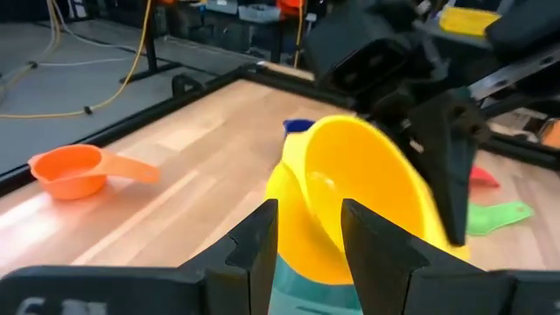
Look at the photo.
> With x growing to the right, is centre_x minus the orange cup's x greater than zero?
yes
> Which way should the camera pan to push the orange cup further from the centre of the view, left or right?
right
